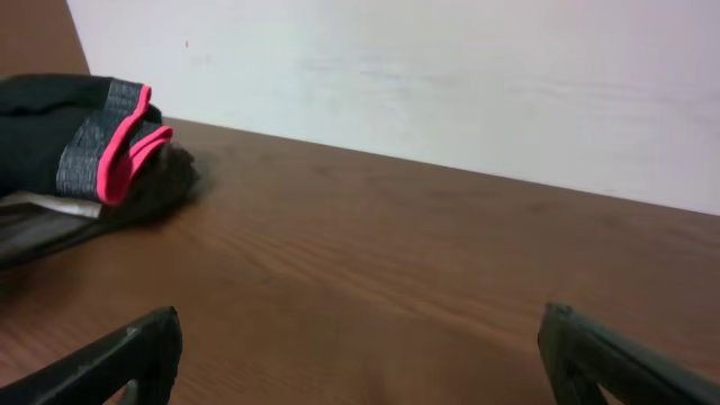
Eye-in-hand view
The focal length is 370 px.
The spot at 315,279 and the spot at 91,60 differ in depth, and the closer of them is the spot at 315,279.
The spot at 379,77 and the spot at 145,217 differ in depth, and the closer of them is the spot at 145,217.
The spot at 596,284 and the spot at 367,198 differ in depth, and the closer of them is the spot at 596,284.
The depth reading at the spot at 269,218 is 19 inches.
